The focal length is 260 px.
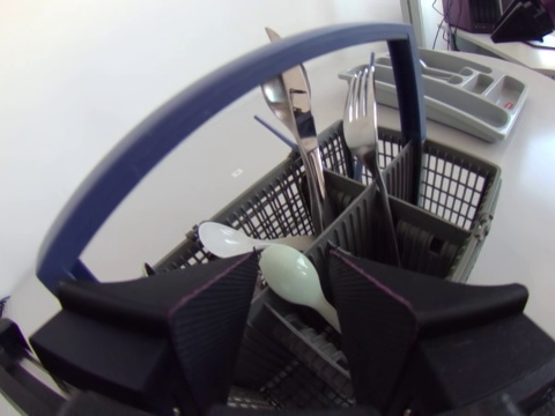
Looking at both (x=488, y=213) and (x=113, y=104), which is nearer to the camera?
(x=488, y=213)

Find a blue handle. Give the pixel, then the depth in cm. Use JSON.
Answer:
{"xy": [221, 102], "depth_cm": 7.1}

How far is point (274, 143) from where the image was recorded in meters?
0.468

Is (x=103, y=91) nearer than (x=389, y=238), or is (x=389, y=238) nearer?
(x=389, y=238)

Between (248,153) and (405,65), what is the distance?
0.372m

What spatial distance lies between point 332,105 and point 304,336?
49.5 centimetres

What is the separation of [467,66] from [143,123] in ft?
2.231

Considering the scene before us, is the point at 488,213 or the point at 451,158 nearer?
the point at 488,213

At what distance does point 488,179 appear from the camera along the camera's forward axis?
0.138 meters

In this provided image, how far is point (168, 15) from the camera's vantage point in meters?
0.453

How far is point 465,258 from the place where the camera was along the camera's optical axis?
0.104 meters

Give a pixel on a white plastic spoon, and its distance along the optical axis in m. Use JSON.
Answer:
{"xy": [301, 283], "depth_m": 0.129}

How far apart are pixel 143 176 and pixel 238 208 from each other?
0.126 metres

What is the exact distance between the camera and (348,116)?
0.153 metres

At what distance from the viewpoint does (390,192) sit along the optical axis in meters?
0.176

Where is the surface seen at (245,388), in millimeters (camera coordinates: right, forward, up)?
(-26, 168, -141)

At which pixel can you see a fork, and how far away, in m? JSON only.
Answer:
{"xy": [361, 93], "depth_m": 0.148}

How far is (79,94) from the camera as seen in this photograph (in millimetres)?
416

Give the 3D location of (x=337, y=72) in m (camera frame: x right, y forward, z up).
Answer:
(0.170, 0.672, 0.392)

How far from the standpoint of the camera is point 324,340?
0.435ft
